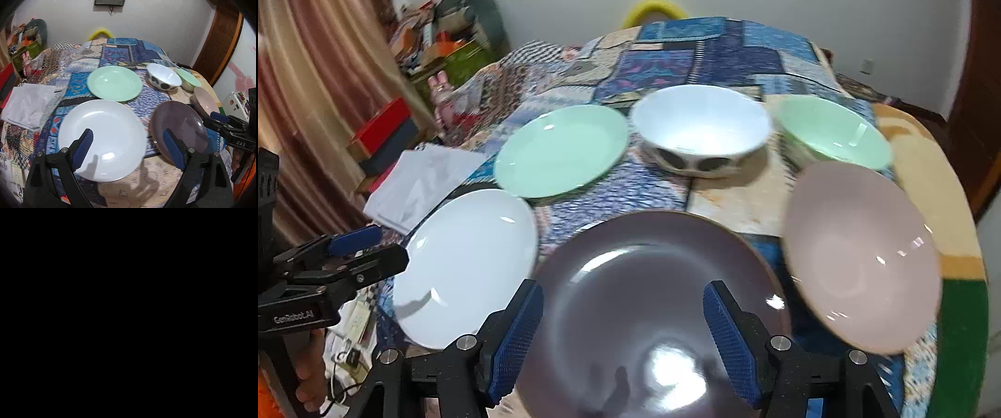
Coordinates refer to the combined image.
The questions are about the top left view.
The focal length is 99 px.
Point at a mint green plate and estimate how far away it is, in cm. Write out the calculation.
Location: (114, 83)
Edge pixels: (87, 78), (142, 88)
Apparent span = √((142 − 87)² + (88 − 78)²) = 56 px
Physical span ≈ 18.0 cm
Distance = focal length × physical span ÷ apparent span = 99 × 18.0 ÷ 56 = 31.8 cm
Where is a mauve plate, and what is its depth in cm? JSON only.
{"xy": [178, 130], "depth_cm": 22.6}
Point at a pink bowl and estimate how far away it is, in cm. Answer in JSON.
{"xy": [205, 100], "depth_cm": 31.8}
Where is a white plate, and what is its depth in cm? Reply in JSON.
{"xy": [102, 139], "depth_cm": 19.2}
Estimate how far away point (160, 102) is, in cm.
27.8
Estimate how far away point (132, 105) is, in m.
0.272
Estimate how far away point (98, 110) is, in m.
0.232
